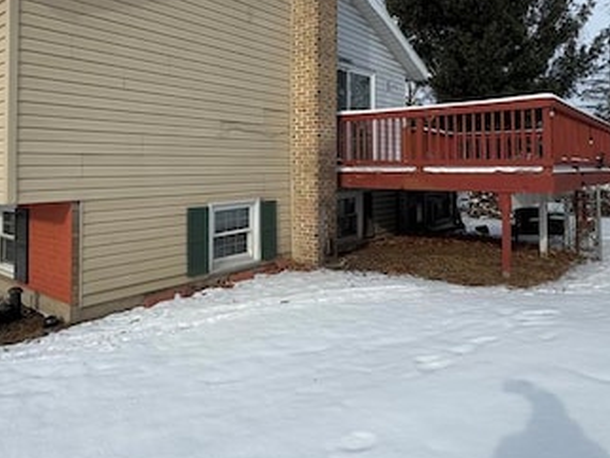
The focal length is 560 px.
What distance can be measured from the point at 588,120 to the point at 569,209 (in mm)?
2093

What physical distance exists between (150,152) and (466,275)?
5162 mm

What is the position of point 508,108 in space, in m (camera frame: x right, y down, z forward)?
(3.06, -1.85, 8.53)

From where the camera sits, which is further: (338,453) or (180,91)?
(180,91)

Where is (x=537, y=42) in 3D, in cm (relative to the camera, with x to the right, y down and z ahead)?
(789, -641, 1899)

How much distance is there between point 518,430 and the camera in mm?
3800

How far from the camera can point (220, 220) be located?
29.7 ft

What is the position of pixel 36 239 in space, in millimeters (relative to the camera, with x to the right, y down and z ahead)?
(-3612, 132, 7361)

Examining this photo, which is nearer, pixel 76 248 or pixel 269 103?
pixel 76 248

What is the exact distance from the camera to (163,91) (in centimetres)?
763

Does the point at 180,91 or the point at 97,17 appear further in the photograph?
the point at 180,91

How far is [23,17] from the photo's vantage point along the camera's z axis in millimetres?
5931

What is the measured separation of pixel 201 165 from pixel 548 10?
16.4m

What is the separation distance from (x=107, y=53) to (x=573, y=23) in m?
18.4

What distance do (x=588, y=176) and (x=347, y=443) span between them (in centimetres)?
883

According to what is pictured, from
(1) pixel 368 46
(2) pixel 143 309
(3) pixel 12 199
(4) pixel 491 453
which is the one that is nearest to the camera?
(4) pixel 491 453

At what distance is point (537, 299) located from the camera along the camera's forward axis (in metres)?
7.45

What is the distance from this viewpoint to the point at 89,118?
6765mm

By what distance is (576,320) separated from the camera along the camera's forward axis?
6.28m

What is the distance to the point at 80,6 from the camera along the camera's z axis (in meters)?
6.50

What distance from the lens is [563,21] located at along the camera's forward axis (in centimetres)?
1962

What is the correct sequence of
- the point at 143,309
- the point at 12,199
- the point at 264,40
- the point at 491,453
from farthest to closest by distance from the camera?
the point at 264,40
the point at 143,309
the point at 12,199
the point at 491,453

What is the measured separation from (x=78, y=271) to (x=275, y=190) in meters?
4.00
